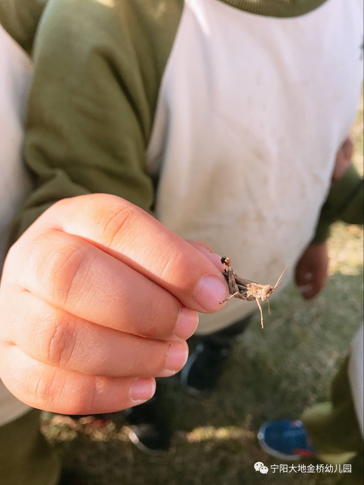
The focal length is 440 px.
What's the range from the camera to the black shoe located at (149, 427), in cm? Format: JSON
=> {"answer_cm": 103.4}
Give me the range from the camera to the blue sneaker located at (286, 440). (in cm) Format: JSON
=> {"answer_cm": 101.5}
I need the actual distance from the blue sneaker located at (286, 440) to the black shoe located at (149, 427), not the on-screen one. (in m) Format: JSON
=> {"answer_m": 0.320}
